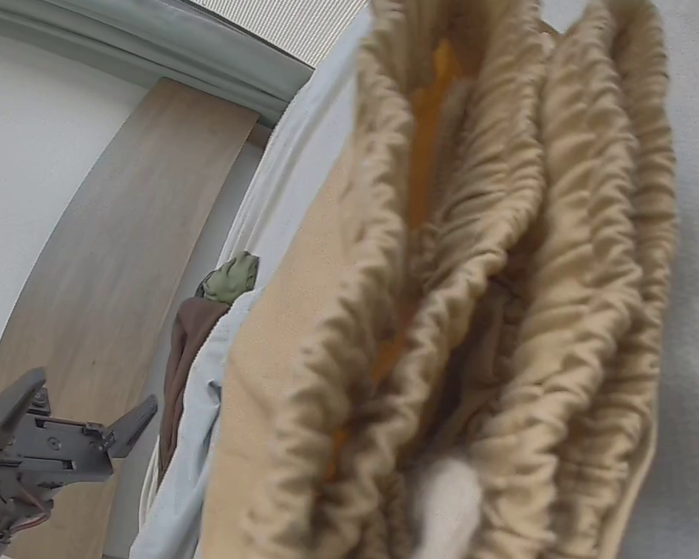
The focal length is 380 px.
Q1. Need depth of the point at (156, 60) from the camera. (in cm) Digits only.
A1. 116.5

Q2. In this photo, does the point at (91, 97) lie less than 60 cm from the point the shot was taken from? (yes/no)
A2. No.

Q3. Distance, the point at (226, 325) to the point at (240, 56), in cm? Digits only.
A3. 107.7

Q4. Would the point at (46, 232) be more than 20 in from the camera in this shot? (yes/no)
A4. Yes.

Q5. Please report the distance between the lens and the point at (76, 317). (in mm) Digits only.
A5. 873

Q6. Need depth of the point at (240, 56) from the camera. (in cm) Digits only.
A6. 115.9

